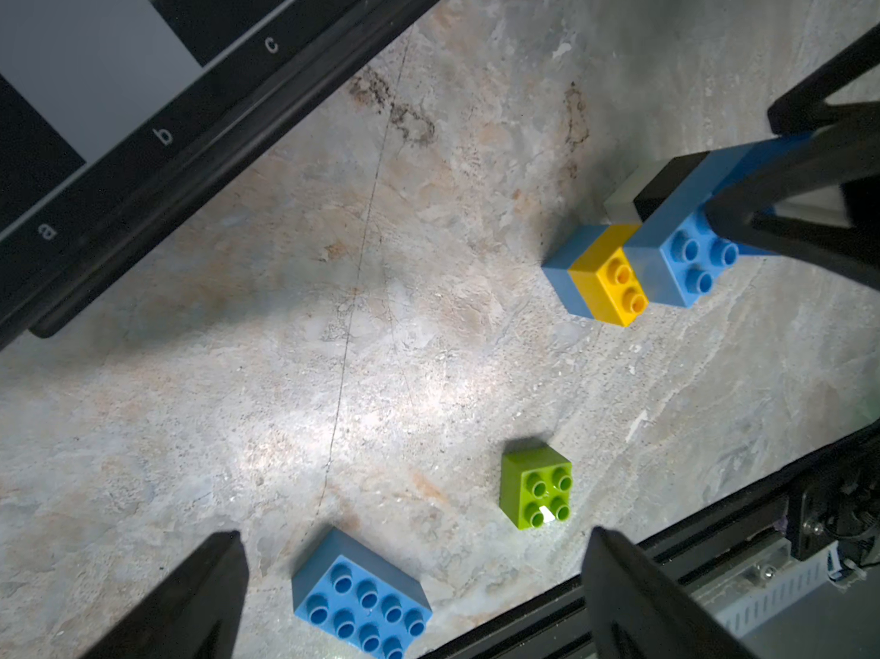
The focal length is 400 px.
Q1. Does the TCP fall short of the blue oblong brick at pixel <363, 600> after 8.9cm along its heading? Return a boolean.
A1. False

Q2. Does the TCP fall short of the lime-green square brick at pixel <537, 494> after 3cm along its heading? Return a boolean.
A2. True

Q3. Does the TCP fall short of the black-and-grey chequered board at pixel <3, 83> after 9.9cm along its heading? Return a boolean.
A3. False

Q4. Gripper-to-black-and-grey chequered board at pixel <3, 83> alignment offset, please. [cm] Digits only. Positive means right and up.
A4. -10.2, +9.3

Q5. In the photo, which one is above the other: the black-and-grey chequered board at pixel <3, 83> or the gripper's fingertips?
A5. The black-and-grey chequered board at pixel <3, 83>

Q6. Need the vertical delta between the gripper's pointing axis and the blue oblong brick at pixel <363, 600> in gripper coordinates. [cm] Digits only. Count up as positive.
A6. -10.1

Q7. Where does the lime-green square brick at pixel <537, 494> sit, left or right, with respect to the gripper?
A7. right

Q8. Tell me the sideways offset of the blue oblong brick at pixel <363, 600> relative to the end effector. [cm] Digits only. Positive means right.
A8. -2.2

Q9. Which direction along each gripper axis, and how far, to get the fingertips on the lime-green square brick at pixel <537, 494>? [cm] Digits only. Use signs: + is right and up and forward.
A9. +6.4, -7.7, +8.3

